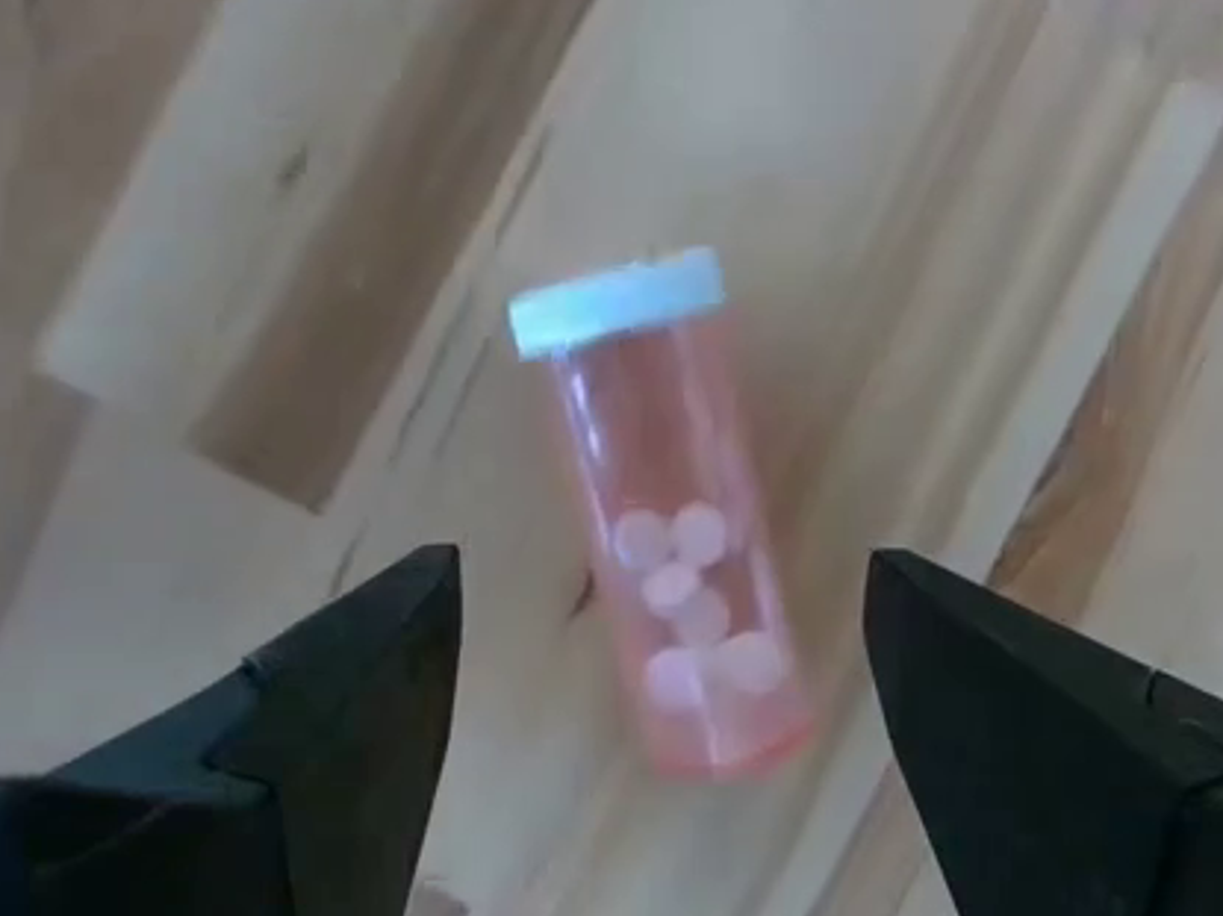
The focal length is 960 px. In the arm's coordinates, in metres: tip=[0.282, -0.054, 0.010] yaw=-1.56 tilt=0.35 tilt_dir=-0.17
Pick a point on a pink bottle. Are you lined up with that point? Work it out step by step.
Pink bottle: pixel (670, 522)
Spot straight below the gripper: (658, 565)
Gap right in the image ~ 0.002 m
Gap up in the image ~ 0.006 m
Image right, in the arm's axes = (cos(yaw), sin(yaw)) = (cos(-1.56), sin(-1.56)) = (0.011, -1.000)
Image up, in the arm's axes = (-sin(yaw), cos(yaw)) = (1.000, 0.011)
Move = gap right * image right + gap up * image up = 0.002 * (0.011, -1.000) + 0.006 * (1.000, 0.011) = (0.006, -0.002) m
New position = tip + move = (0.282, -0.054) + (0.006, -0.002) = (0.288, -0.056) m
Length of the move = sqrt(0.006**2 + (-0.002)**2) = 0.006 m
Lined up (within 0.02 m)? 0.006 < 0.02, so yes
